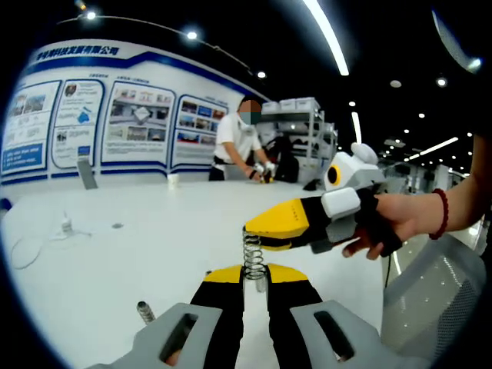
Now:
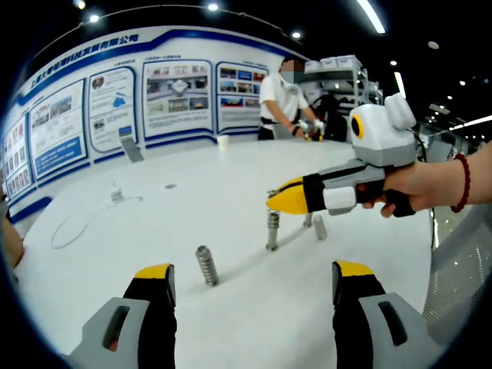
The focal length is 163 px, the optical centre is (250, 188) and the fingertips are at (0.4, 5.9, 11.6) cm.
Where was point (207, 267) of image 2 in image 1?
[149, 319]
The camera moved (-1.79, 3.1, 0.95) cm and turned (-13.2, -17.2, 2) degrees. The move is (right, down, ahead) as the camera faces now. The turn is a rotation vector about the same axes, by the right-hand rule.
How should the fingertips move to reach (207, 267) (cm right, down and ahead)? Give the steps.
Match in image 1: (149, 319)
Lens distortion: too large to triangulate
Estimated depth: about 15.0 cm
Right of the camera: about -4.4 cm
Down from the camera: about 8.1 cm
Offset = (right, down, depth) - fingertips = (-4.4, 8.1, 15.0) - (0.4, 5.9, 11.6) = (-4.8, 2.2, 3.4) cm
Would the fingertips close on that exact spot? no
